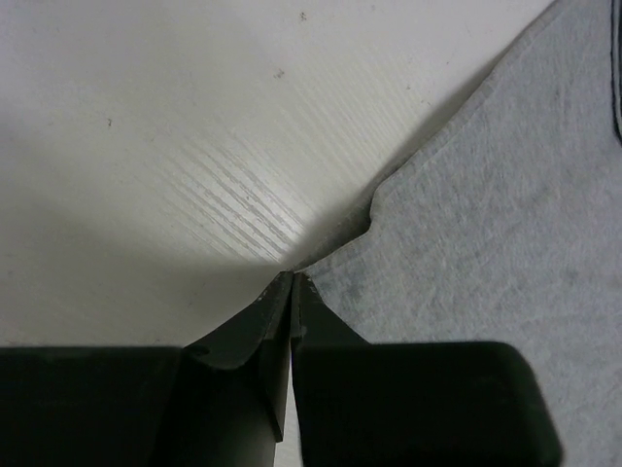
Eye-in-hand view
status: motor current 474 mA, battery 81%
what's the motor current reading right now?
the motor current is 474 mA.
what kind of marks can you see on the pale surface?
faint parallel lines and small dark specks
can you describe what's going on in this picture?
a dark gripper is reaching in from the bottom of the view, with its tips right at the edge of a grey cloth. the cloth covers the right side and lies on a pale, slightly speckled surface. a dark strip is partly visible at the top right.
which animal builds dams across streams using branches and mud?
a beaver
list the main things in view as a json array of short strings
["grey cloth", "white surface", "black gripper fingers"]
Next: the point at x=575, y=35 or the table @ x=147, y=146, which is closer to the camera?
The table @ x=147, y=146
